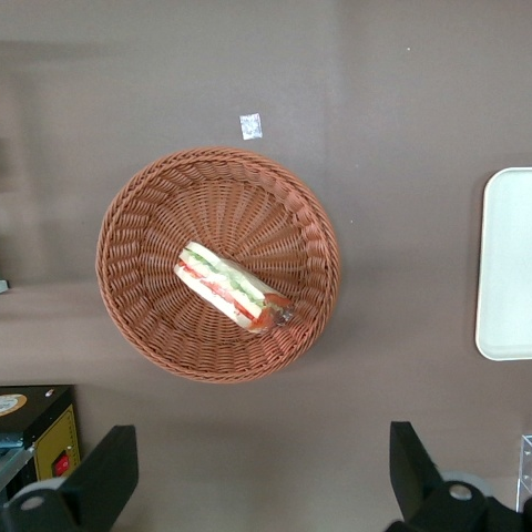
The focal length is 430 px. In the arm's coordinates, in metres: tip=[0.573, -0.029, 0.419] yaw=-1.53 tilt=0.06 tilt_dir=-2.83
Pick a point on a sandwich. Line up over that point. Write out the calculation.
Sandwich: at (221, 282)
Going straight down, the gripper lands at: (276, 244)
Offset right in the image: about -0.063 m
Offset up in the image: about -0.029 m
Image right, in the arm's axes = (cos(yaw), sin(yaw)) = (cos(-1.53), sin(-1.53)) = (0.041, -0.999)
Image up, in the arm's axes = (-sin(yaw), cos(yaw)) = (0.999, 0.041)
Move = offset right * image right + offset up * image up = -0.063 * (0.041, -0.999) + (-0.029) * (0.999, 0.041) = (-0.032, 0.062) m
Goal = tip + move = (0.573, -0.029) + (-0.032, 0.062) = (0.541, 0.033) m
Length of the move = sqrt((-0.032)^2 + 0.062^2) = 0.070 m
Lined up to begin with (within 0.02 m)? 0.070 >= 0.02, so no
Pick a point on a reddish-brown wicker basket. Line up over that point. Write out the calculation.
Reddish-brown wicker basket: at (231, 200)
Going straight down, the gripper lands at: (276, 244)
Offset right in the image: about -0.057 m
Offset up in the image: about 0.058 m
Image right, in the arm's axes = (cos(yaw), sin(yaw)) = (cos(-1.53), sin(-1.53)) = (0.041, -0.999)
Image up, in the arm's axes = (-sin(yaw), cos(yaw)) = (0.999, 0.041)
Move = offset right * image right + offset up * image up = -0.057 * (0.041, -0.999) + 0.058 * (0.999, 0.041) = (0.056, 0.059) m
Goal = tip + move = (0.573, -0.029) + (0.056, 0.059) = (0.629, 0.030) m
Length of the move = sqrt(0.056^2 + 0.059^2) = 0.081 m
Lined up to begin with (within 0.02 m)? 0.081 >= 0.02, so no
